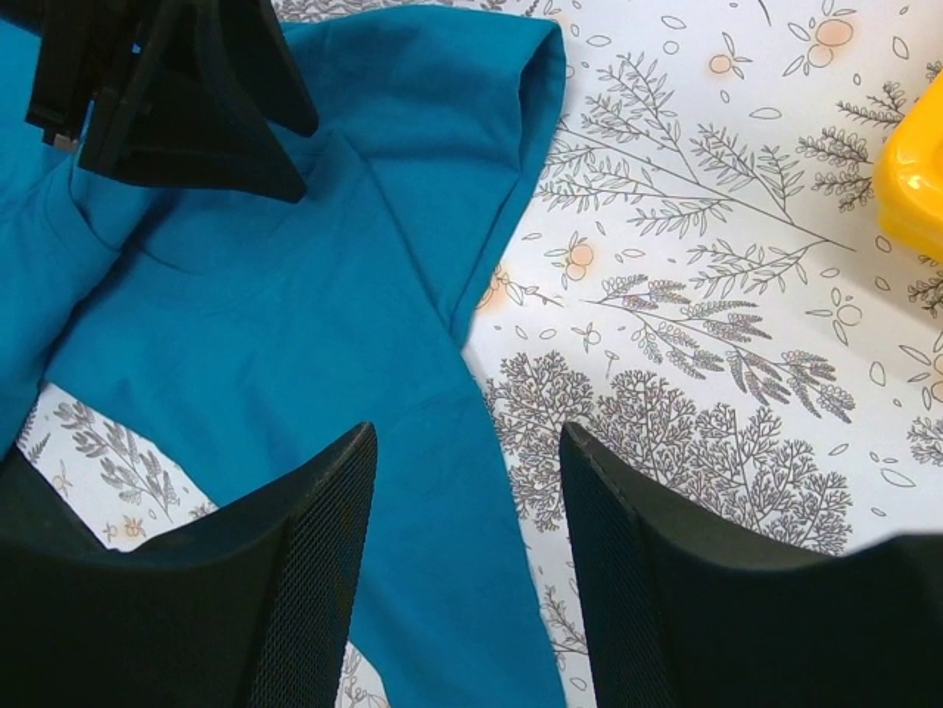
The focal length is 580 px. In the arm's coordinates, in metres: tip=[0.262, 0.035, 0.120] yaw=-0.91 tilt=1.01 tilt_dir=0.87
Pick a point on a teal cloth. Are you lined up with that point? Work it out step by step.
Teal cloth: pixel (237, 325)
Spot straight below the gripper: (546, 429)
Gap right in the image ≈ -0.162 m
Gap up in the image ≈ 0.052 m
Image right, in the arm's axes = (cos(yaw), sin(yaw)) = (cos(-0.91), sin(-0.91)) = (0.614, -0.790)
Image up, in the arm's axes = (-sin(yaw), cos(yaw)) = (0.790, 0.614)
Move = gap right × image right + gap up × image up = -0.162 × (0.614, -0.790) + 0.052 × (0.790, 0.614) = (-0.058, 0.160) m
Target = tip + move = (0.262, 0.035) + (-0.058, 0.160) = (0.204, 0.195) m
Length of the move = √((-0.058)² + 0.160²) = 0.170 m
Lined up (within 0.02 m)? 0.170 ≥ 0.02, so no
